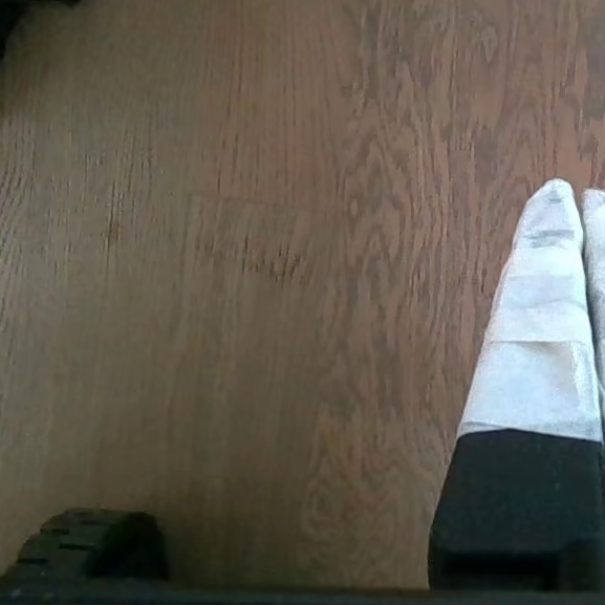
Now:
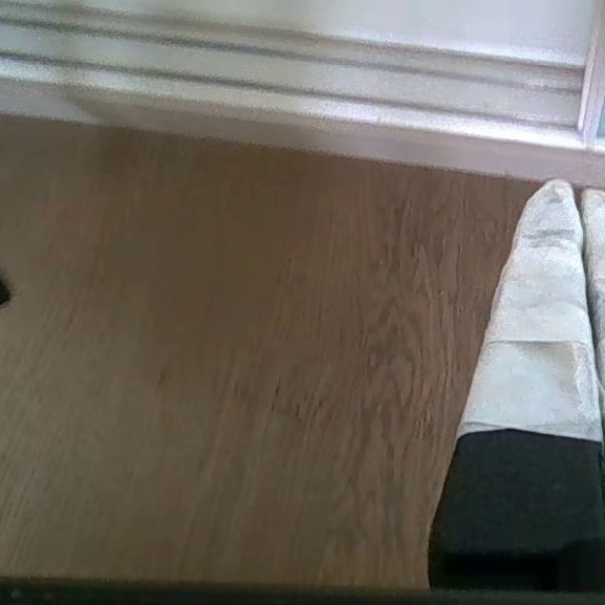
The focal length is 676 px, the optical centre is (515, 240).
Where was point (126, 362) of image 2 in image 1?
[66, 213]
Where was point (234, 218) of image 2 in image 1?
[164, 29]
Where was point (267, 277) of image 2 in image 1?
[216, 106]
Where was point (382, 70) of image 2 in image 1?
out of view
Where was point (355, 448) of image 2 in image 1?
[341, 309]
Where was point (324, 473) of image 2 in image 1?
[309, 336]
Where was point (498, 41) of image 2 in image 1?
out of view
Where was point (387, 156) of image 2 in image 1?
out of view
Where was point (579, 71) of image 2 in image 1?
out of view
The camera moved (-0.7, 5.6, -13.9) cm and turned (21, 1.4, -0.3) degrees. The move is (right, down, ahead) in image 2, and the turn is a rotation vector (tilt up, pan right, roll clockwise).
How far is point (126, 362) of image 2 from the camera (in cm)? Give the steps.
Same point in image 1: (66, 213)
Lens distortion: too large to triangulate
Depth by eye ≈ 66.7 cm
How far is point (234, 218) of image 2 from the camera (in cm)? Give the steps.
Same point in image 1: (164, 29)
Lens distortion: small
Without the rotation = (164, 29) rotated by (-21, -1.4, 0.3) degrees = (159, 281)
Shift in x = 159 - 234 = -75 px
Pixels from centre = 159 - 515 = -356 px
Depth = (focal length × move right - pixels from centre × move ahead) / shift = (676 × (-0.7) - (-356) × (-13.9)) / (-75) = (-473.2 - 4948.4) / (-75) = -5421.6 / (-75) = 72.3 cm
